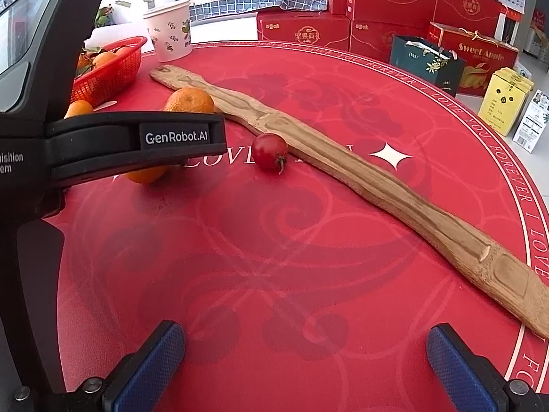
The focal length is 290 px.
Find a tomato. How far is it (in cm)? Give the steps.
Position in the image: (268, 149)
Opposite edges: (251, 148), (287, 155)
Size in the image = sqrt((287 - 251)^2 + (155 - 148)^2) = 37 px
Real size ≈ 2.1 cm
Distance = focal length * real size / size in the image = 290 * 2.1 / 37 = 16.5 cm
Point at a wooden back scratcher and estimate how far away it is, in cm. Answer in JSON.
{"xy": [490, 274], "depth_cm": 11.6}
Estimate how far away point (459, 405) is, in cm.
7.4
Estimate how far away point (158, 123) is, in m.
0.09
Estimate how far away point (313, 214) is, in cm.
14.9
